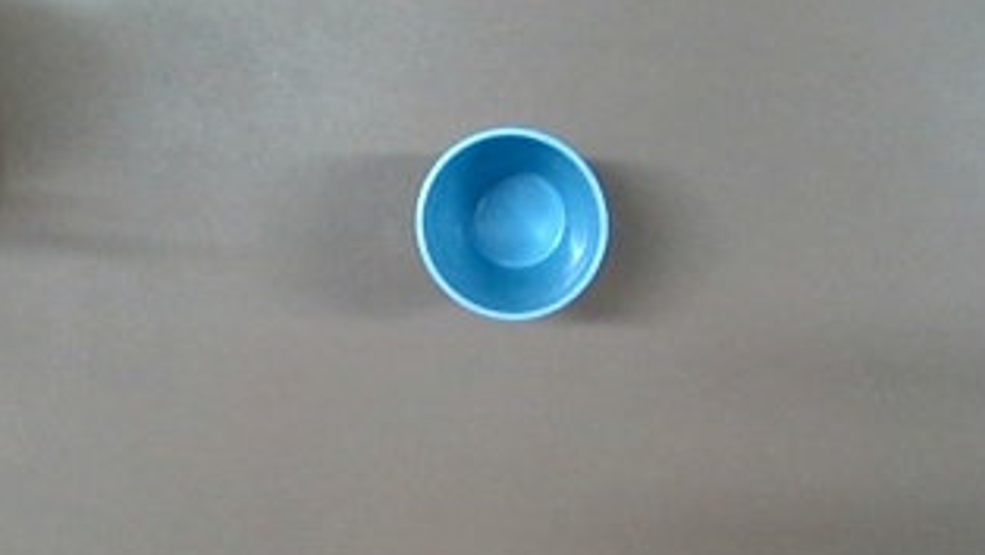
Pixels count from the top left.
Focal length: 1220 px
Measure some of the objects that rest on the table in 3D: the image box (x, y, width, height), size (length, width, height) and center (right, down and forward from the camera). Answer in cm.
- blue cup: [414, 129, 195, 191], [8.6, 8.3, 4.2], [1.0, -2.4, 58.6] cm

